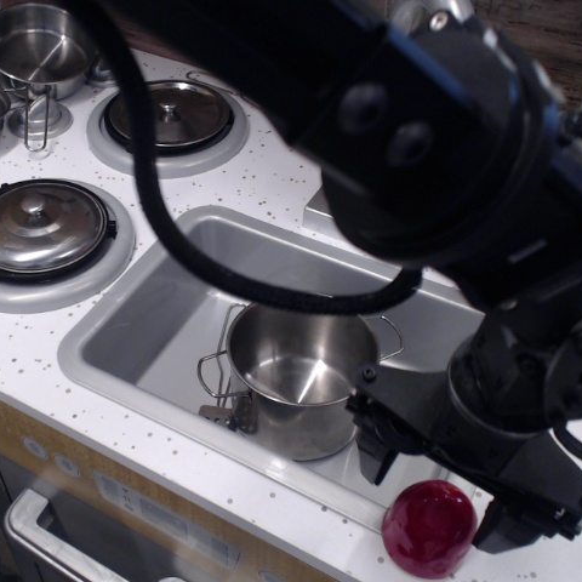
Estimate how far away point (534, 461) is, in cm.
28.1
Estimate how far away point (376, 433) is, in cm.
30.4
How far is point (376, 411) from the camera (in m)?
0.306
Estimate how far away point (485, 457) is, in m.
0.273
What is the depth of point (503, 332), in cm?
22.8
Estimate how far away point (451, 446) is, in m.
0.281
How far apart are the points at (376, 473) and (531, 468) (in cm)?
7.0
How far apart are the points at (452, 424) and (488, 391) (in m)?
0.031
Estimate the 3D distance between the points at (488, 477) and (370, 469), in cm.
5.2
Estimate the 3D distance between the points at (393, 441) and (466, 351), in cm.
6.5
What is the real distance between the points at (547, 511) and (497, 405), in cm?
7.5
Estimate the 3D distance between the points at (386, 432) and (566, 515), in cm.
7.4
